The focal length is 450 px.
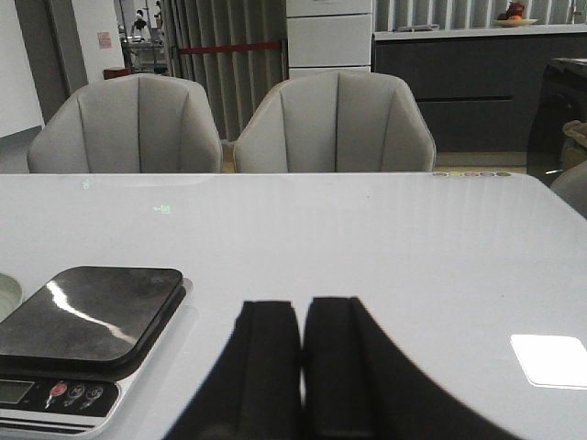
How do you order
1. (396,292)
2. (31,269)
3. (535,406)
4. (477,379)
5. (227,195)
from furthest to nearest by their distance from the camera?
1. (227,195)
2. (31,269)
3. (396,292)
4. (477,379)
5. (535,406)

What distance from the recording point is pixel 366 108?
1.124 metres

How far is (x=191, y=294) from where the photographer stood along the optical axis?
1.636 ft

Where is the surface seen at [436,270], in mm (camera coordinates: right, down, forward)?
(170, 72, 529)

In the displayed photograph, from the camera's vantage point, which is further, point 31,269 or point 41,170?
point 41,170

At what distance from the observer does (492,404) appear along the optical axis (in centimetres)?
34.6

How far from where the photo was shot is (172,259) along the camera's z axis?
22.71 inches

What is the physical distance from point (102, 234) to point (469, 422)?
0.661m

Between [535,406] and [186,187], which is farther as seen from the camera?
[186,187]

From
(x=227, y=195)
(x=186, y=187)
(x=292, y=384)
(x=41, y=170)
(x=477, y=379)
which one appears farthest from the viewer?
(x=41, y=170)

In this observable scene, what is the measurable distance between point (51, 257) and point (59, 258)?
1.2 cm

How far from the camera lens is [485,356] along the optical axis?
0.394 metres

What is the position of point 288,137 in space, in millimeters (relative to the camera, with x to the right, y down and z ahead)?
(-6, -184, 1160)

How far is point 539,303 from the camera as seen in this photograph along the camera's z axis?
0.463 meters

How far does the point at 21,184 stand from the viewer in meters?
0.900

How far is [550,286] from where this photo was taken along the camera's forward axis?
1.609 feet

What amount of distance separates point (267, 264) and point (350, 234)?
0.138m

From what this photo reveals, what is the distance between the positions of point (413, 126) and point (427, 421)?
3.328 ft

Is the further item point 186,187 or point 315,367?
point 186,187

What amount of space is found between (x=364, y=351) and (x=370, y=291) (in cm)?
40.6

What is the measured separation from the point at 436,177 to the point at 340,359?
0.785m

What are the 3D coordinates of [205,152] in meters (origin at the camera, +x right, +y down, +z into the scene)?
(-0.208, -0.139, 1.109)

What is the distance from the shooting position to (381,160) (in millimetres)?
1117
